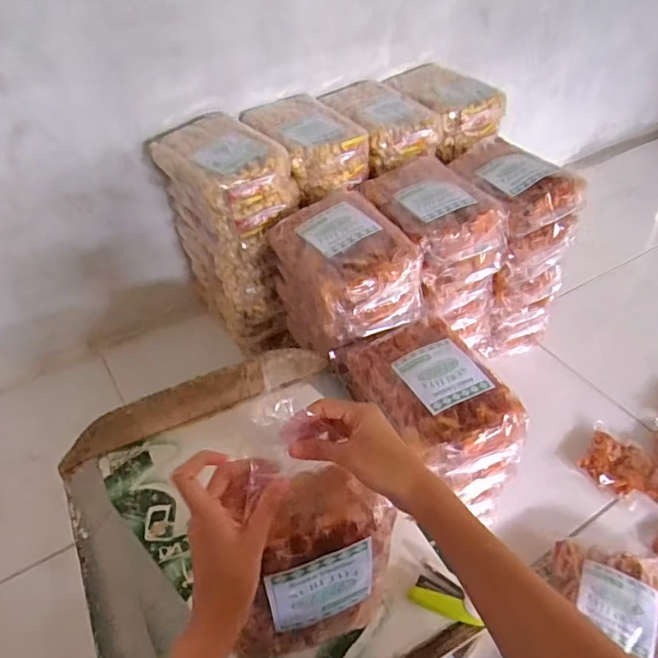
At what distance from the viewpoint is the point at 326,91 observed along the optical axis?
3.541 ft

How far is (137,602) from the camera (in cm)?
56.8

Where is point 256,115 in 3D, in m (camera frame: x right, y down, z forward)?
(-0.134, -0.395, 0.964)

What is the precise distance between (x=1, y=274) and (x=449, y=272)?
77.6cm

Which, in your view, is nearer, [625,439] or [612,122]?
[625,439]

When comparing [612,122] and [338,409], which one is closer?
[338,409]

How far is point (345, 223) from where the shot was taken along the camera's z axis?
755 millimetres

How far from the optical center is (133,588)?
22.72 inches

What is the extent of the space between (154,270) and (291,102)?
0.429 meters

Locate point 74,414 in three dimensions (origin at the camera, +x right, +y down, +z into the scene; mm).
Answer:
(-494, 166, 1013)

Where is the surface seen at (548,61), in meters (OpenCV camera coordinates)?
(0.585, -0.713, 1.389)

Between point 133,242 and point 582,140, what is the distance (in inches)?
56.72

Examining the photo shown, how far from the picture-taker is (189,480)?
0.385 m

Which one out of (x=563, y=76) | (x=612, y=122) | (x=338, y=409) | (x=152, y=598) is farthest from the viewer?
(x=612, y=122)

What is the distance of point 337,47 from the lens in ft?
3.416

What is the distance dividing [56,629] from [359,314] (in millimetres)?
585

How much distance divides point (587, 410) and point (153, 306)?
2.867 feet

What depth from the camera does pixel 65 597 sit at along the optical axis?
723mm

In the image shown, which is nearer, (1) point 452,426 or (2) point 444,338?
(1) point 452,426

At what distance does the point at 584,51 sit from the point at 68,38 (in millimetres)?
1305

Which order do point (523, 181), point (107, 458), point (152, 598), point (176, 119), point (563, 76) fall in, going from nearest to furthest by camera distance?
point (152, 598)
point (107, 458)
point (523, 181)
point (176, 119)
point (563, 76)

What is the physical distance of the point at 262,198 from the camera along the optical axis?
80.3 centimetres

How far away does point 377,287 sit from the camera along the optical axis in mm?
694
